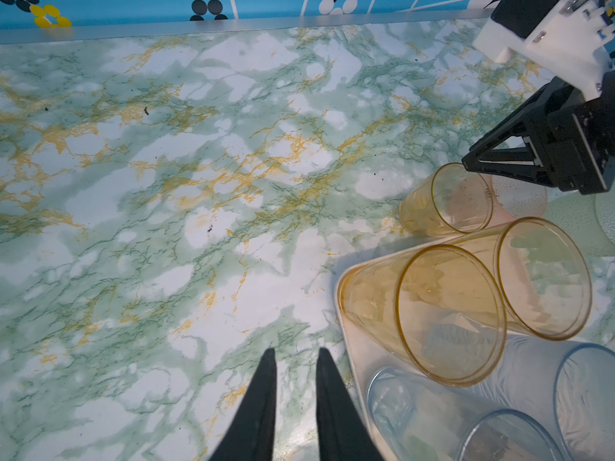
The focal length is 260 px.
If y coordinates were measured upward from the bottom edge of the photo, which of the tall amber tumbler at (544, 272) or the frosted tumbler at (434, 423) would have the larger y? Answer: the tall amber tumbler
From the camera's viewpoint, on which side of the tall amber tumbler at (544, 272) is the frosted tumbler at (434, 423) located: right or left? Answer: left
Reading the picture like a line of English text, which of the frosted tumbler at (434, 423) or the tall amber tumbler at (544, 272) would you reach last? Answer: the tall amber tumbler
A horizontal line sweeps up the photo from the bottom edge. Which of the frosted tumbler at (434, 423) or the tall amber tumbler at (544, 272) does it touch first? Answer: the frosted tumbler
